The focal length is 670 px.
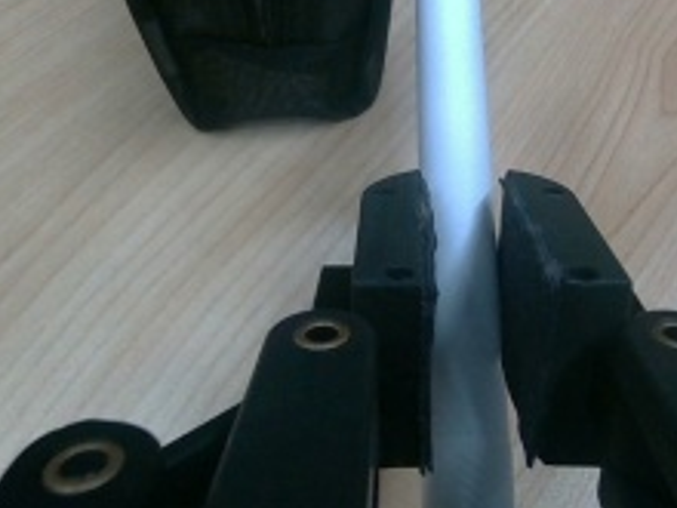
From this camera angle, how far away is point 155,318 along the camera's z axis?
17.0 centimetres

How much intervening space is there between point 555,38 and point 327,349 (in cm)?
17.1

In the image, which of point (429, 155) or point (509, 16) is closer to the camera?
point (429, 155)

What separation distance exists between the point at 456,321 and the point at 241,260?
0.09 m

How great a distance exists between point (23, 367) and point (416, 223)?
11.9 cm

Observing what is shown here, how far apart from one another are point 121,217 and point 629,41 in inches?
6.42

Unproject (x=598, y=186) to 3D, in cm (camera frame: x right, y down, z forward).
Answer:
(7.2, -1.9, 17.7)

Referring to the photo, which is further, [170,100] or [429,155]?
[170,100]

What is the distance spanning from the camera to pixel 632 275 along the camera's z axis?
0.16 meters

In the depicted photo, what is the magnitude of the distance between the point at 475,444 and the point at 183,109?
0.13 m

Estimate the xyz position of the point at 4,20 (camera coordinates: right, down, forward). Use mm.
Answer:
(-113, -80, 232)

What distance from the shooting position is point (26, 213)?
19.0 cm

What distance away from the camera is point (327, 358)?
71 millimetres

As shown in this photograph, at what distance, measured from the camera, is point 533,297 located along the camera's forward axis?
3.22 inches

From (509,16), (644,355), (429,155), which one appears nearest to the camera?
(644,355)

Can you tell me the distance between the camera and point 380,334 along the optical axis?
0.08 m

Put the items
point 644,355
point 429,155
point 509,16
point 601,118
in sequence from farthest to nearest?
point 509,16, point 601,118, point 429,155, point 644,355

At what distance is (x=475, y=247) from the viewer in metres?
0.10

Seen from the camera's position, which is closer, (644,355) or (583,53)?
(644,355)

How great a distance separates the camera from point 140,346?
0.548 feet

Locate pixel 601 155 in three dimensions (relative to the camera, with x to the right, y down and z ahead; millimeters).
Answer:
(75, -28, 182)

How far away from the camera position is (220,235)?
18.1cm
